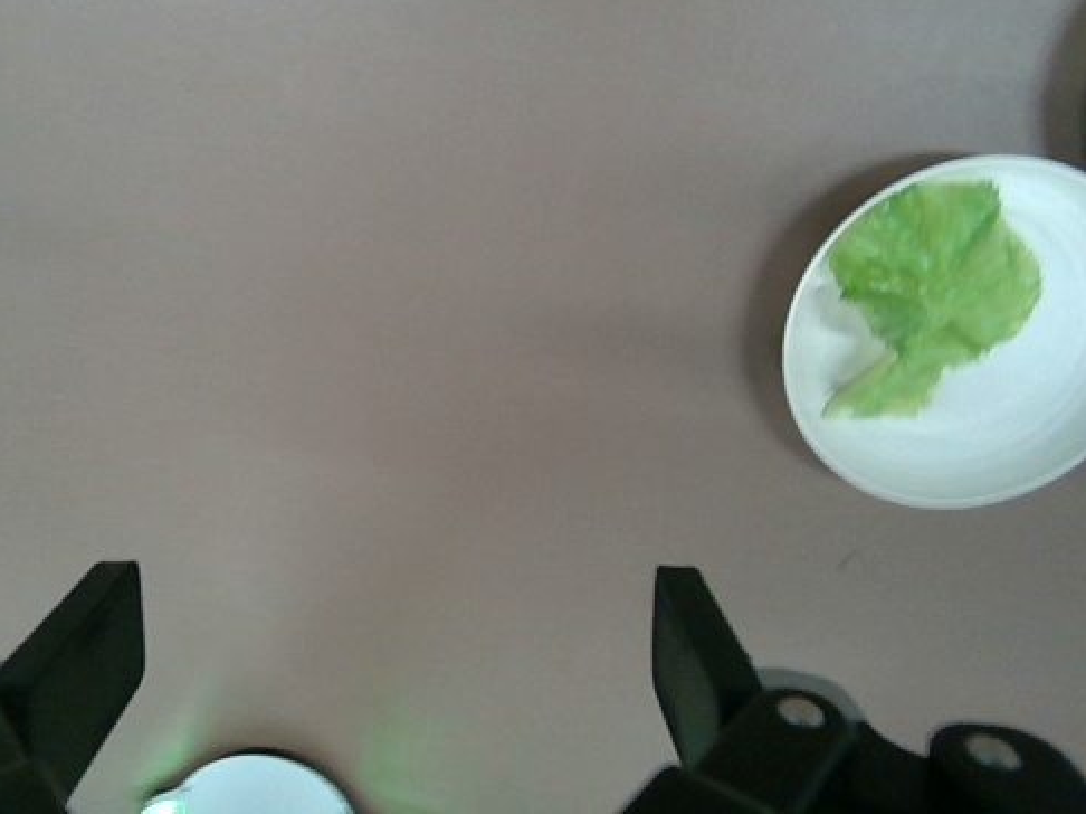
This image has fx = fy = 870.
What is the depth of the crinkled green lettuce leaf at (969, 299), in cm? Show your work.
Actual size ≈ 11.7 cm
Endpoints: (848, 299), (1037, 299)
Apparent size = 1037 - 848 = 189 px
Distance = focal length · actual size / apparent size = 870 · 11.7 / 189 = 53.9 cm
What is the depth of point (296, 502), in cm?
61.1
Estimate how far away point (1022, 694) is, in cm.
62.4
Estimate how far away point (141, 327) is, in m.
0.580
